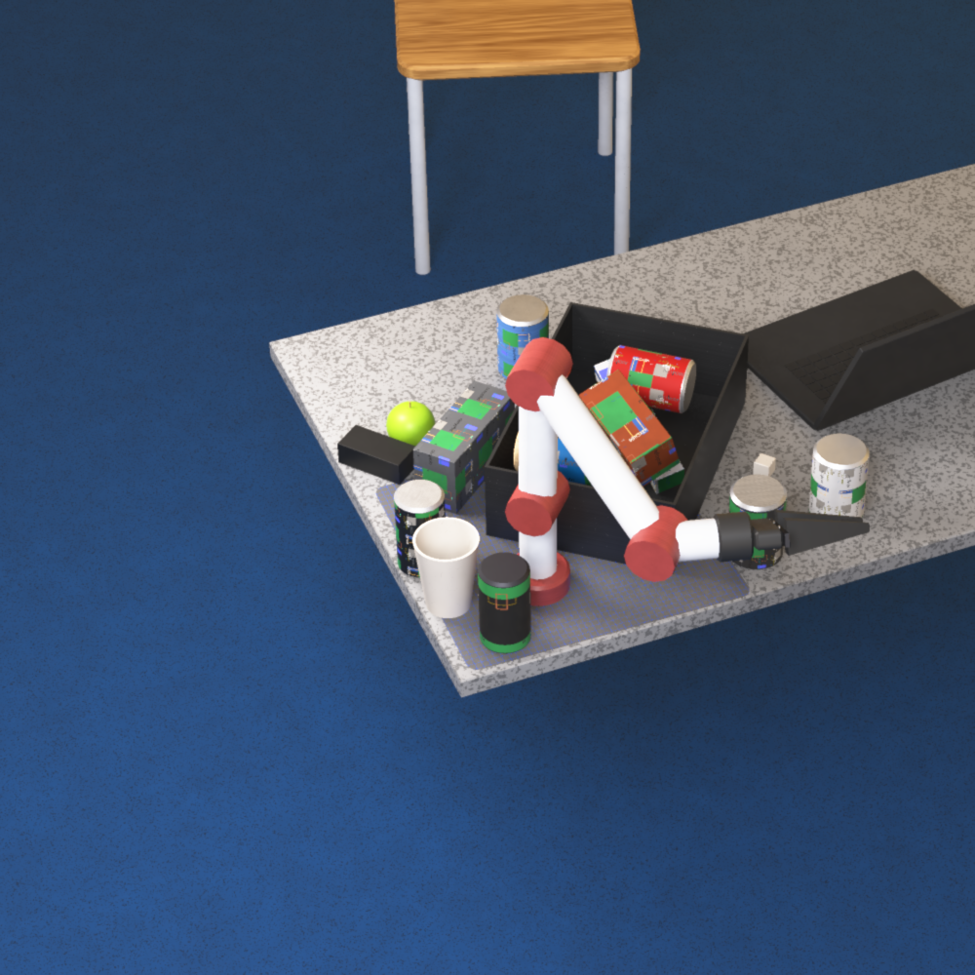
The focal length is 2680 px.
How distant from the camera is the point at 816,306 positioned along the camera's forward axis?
3.957m

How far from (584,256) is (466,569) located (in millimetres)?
1820

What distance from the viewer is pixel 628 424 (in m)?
3.534

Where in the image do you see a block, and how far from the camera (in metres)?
(764,465), 3.666 metres

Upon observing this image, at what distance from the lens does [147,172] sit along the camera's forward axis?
17.714 ft

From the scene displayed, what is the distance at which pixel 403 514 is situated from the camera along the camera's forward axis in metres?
3.470

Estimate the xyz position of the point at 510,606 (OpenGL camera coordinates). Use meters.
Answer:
(0.029, -0.150, -3.369)

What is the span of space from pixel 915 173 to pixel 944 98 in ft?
0.941

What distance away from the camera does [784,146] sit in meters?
5.423

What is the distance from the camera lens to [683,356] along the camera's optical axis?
3786 mm

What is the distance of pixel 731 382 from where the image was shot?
367.4cm

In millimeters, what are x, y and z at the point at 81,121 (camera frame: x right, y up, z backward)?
(-840, 757, -5548)

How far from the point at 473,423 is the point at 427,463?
3.51 inches

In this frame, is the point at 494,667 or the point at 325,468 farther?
the point at 325,468

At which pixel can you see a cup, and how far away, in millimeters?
[447,565], 3403 millimeters

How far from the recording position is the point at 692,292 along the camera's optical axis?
4.011 meters

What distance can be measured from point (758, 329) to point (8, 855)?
1.362m

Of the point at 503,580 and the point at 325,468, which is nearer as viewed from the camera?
the point at 503,580

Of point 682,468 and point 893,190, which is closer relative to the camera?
point 682,468
